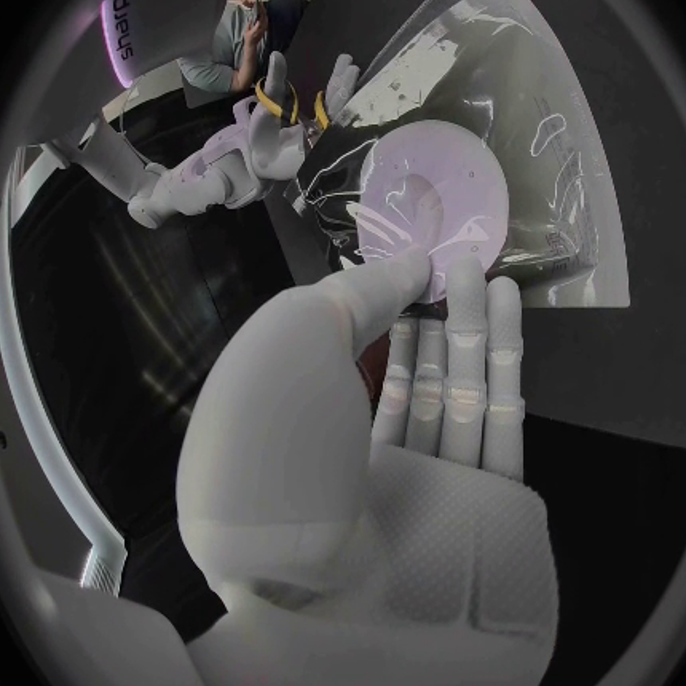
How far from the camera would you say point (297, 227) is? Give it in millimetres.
541 mm
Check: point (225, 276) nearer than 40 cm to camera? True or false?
False
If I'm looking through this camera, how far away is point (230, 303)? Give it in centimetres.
103.4 cm
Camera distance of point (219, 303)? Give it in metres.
1.004 m
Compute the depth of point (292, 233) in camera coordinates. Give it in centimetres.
57.7 cm
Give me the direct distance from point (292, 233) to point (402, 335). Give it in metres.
0.549 m
